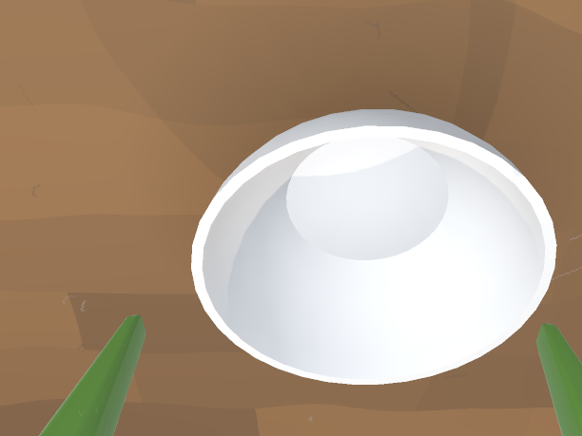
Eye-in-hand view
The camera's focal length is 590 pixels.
Point <190, 47>, left of the hand or right of it? Tell me briefly. -> Easy: left.
I need the approach-axis distance from the fingertips to the bowl at <373, 249>. Tell me briefly. -> Around 2.1 in forward.
How far to the side of the end effector does point <474, 302> lie? Tell me briefly. -> 1.7 in right to line up with point <474, 302>.
Approach-axis distance from fingertips to point <190, 47>, please. Tell me briefly. -> Roughly 2.2 in.
